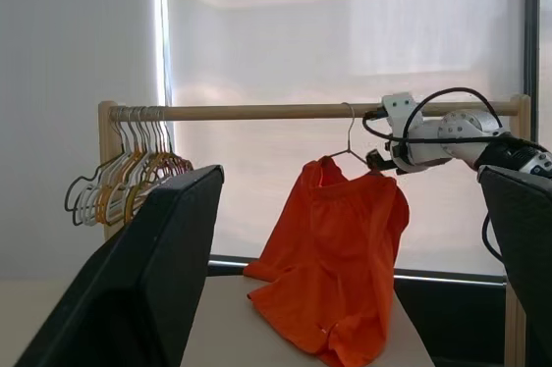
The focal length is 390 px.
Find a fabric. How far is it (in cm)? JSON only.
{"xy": [326, 261], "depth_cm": 63.6}
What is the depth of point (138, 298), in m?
0.06
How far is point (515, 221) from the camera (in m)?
0.09
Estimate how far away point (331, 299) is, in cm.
57.2
